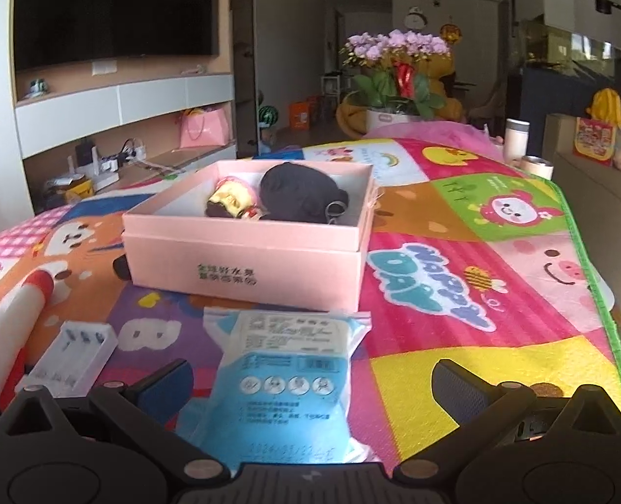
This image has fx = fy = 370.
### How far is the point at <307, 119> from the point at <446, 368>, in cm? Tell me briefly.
The estimated distance from the point at <446, 368> to the point at <307, 119> is 447.8 cm.

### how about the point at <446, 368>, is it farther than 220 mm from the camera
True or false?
false

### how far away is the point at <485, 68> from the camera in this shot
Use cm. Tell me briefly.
Along the camera's viewing axis, the point at <485, 68> is 441.9 cm out.

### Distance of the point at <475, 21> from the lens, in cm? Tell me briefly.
The camera sees the point at <475, 21> at a depth of 419.7 cm.

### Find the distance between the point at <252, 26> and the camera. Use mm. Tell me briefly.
The camera is separated from the point at <252, 26> by 2422 mm.

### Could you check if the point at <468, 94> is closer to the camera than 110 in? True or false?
false

